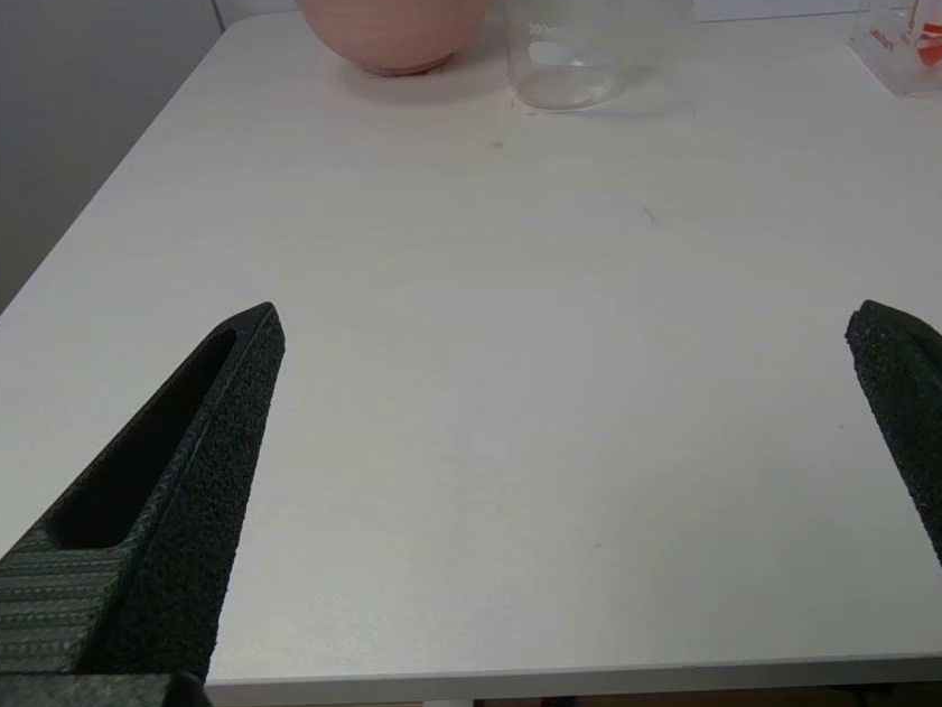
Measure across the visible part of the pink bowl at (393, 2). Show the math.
Real span: about 12.3 cm
Opposite edges: (301, 12), (485, 12)
Apparent span = 485 - 301 = 184 px
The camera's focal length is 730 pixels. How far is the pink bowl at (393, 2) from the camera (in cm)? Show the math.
Depth = focal length * real span / apparent span = 730 * 12.3 / 184 = 48.8 cm
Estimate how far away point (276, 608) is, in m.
0.232
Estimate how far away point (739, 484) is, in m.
0.249
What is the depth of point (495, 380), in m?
0.294
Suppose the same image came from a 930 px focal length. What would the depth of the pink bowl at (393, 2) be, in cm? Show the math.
Depth = focal length * real span / apparent span = 930 * 12.3 / 184 = 62.2 cm
